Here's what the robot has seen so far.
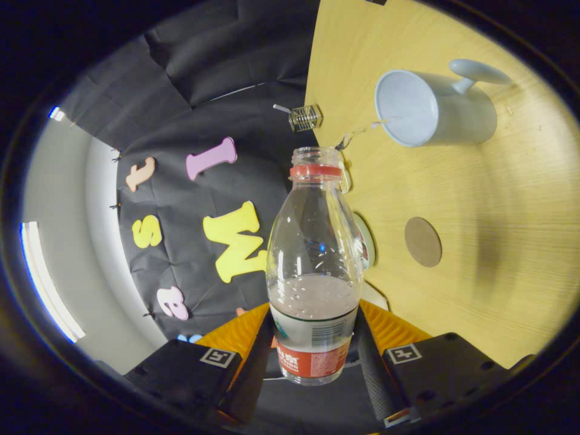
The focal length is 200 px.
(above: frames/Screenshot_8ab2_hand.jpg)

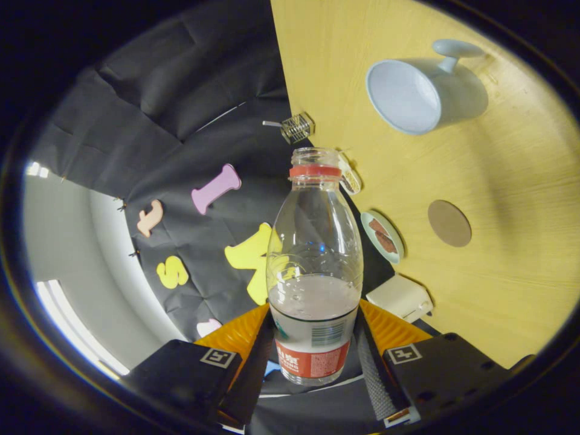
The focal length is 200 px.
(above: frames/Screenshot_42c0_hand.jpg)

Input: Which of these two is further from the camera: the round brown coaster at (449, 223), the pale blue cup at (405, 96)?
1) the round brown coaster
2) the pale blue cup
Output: 1)
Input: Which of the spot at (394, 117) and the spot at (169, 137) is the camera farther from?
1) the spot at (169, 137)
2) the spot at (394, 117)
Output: 1)
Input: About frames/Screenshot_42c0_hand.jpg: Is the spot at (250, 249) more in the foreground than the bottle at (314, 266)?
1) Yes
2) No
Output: 2)
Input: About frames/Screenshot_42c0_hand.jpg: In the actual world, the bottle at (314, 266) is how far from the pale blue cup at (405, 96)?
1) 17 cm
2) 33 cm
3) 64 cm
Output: 1)
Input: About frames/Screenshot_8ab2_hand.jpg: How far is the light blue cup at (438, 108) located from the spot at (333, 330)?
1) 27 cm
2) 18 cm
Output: 2)
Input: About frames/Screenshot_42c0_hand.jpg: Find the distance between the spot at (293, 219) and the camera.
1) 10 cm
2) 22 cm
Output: 1)
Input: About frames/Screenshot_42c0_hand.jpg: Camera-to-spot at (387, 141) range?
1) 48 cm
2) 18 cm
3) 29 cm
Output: 3)
